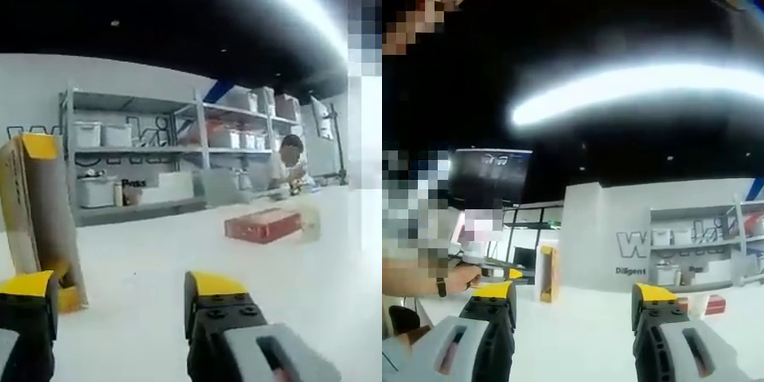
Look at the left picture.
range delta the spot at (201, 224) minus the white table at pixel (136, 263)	0.41 m
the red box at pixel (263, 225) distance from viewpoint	0.58 m
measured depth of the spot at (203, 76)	3.51 m
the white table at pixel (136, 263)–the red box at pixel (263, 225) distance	0.31 m
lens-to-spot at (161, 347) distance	0.22 m
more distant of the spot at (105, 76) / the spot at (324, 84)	The spot at (324, 84)
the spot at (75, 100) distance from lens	2.03 m
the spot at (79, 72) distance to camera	2.28 m
